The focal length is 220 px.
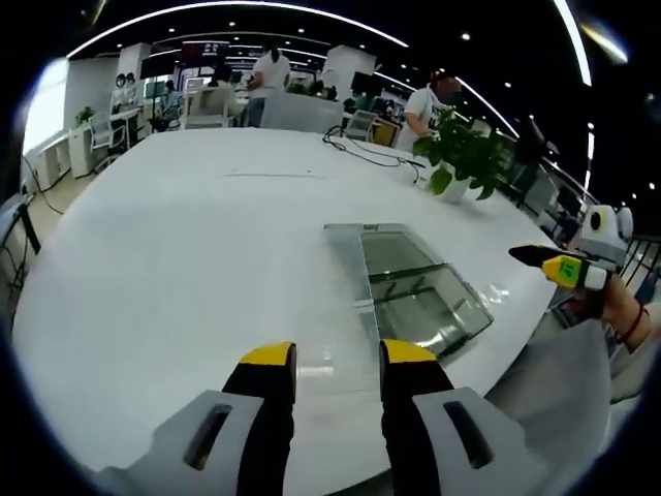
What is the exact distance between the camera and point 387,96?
457.7cm

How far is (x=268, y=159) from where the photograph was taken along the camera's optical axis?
22.22 inches

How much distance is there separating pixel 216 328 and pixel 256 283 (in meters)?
0.075

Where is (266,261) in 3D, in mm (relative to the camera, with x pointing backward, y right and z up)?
(-275, -90, -20)

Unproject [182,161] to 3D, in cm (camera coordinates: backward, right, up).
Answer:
(-45.7, -42.3, 23.5)

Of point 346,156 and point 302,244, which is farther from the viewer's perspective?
point 346,156

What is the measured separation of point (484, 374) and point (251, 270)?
340mm

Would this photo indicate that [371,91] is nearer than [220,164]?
No

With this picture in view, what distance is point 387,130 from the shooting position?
3.947 meters

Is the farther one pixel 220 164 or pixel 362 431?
pixel 220 164

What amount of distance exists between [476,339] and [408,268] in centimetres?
15.5

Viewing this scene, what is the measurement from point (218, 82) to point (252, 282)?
210.7cm

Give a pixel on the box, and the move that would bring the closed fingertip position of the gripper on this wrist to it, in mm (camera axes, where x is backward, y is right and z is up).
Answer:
(423,295), offset (-181, 126, -12)

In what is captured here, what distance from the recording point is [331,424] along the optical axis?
0.143 m

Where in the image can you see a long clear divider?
(356, 311)

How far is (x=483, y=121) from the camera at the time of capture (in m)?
3.934

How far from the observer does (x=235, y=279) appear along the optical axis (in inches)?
9.39

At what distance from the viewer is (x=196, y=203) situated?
333 millimetres

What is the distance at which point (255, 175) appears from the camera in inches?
18.45
